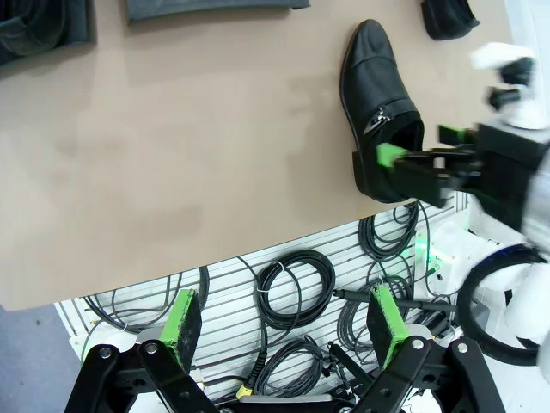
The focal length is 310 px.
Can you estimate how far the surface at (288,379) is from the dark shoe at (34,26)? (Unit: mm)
Just about 804 millimetres.
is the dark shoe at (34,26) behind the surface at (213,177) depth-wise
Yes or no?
no
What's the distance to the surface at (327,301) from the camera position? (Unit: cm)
The camera is 66.2 centimetres from the surface at (327,301).
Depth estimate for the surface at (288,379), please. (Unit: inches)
The depth is 27.1 inches.
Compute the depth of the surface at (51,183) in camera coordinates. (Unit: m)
Approximately 0.318 metres.
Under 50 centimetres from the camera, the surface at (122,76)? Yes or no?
yes
